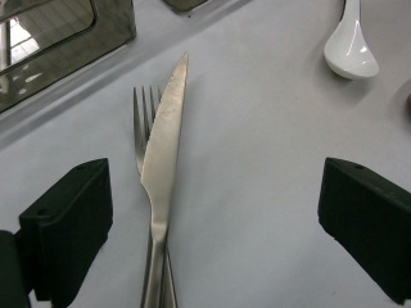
1. Looking at this photo, is point 257,190 farther from the camera than point 289,63?
no
2. Please determine how far apart the fork at pixel 141,146 and the knife at pixel 164,148 are.
22 mm
3. Give me the direct distance from point 170,139 to point 289,63.
128 mm
4. Can you tell how much farther the camera is from point 288,48 than from the knife at pixel 164,148?
69 mm
5. Point 170,139 is how far from the camera?
174 mm
